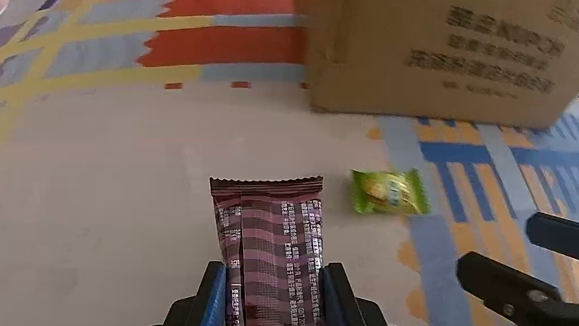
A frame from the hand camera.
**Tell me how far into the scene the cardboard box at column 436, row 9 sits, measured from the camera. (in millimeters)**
Approximately 149 millimeters.

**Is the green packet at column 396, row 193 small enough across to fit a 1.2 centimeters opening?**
no

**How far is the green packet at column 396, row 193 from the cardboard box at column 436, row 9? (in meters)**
Roughly 0.105 meters.

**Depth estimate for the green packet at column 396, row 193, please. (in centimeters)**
Looks like 17.5 centimeters.

